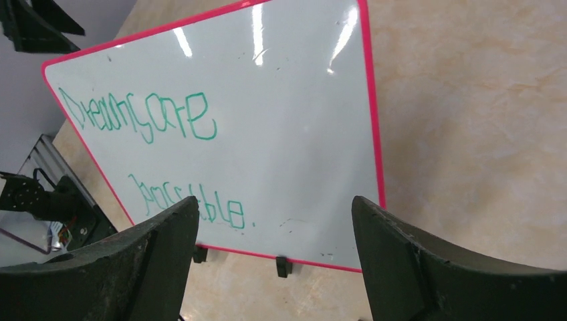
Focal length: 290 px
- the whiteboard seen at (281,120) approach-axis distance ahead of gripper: 13 centimeters
